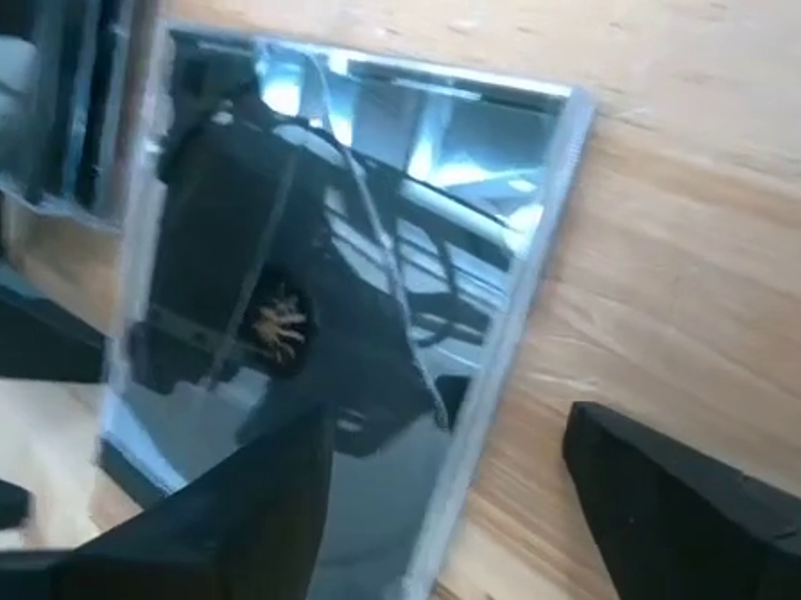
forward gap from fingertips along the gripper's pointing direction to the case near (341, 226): 37 mm
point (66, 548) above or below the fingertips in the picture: below
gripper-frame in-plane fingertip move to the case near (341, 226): 25 mm to the left, then 30 mm up
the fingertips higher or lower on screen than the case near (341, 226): lower
